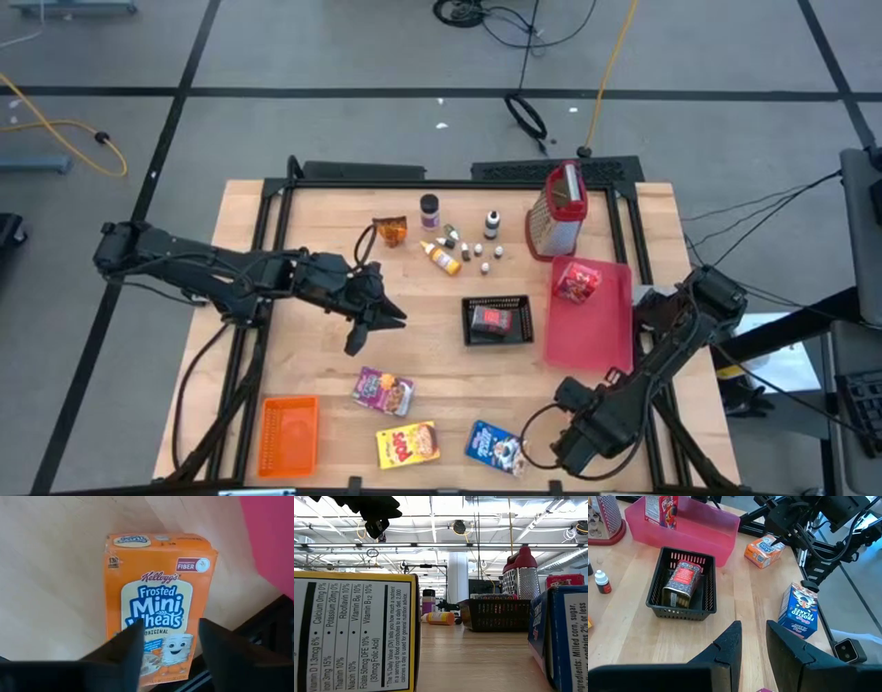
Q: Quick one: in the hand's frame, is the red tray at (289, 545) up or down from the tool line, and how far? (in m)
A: 0.047 m up
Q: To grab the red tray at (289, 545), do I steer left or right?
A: Right
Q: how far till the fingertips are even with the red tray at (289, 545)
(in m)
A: 0.007 m
